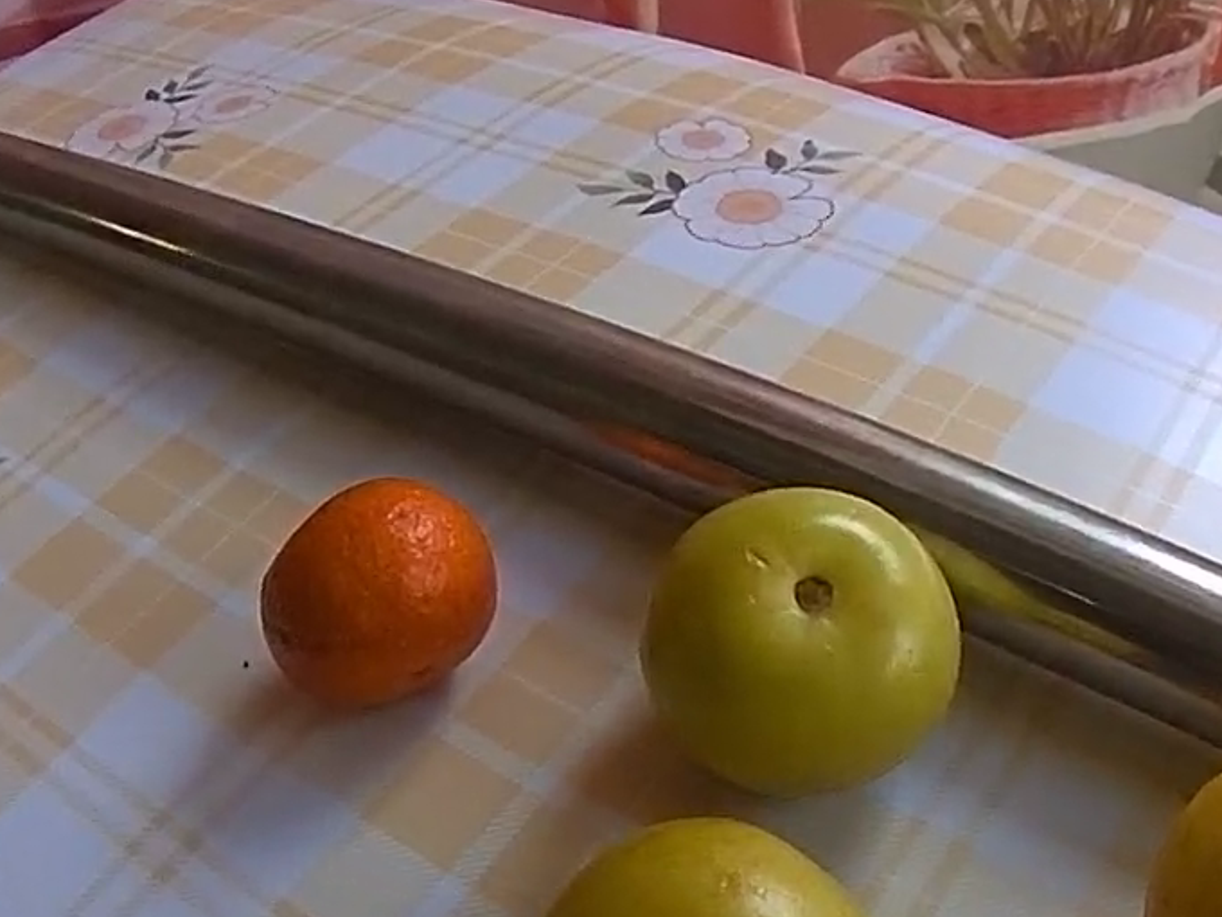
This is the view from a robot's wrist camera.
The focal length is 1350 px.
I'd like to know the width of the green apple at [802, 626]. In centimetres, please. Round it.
Approximately 5 cm.
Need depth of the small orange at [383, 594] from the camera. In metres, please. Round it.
Approximately 0.21 m.
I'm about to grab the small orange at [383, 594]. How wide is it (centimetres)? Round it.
Approximately 4 cm.
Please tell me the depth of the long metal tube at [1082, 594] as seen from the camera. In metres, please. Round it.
Approximately 0.21 m.
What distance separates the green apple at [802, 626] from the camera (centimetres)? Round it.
Approximately 19 cm.
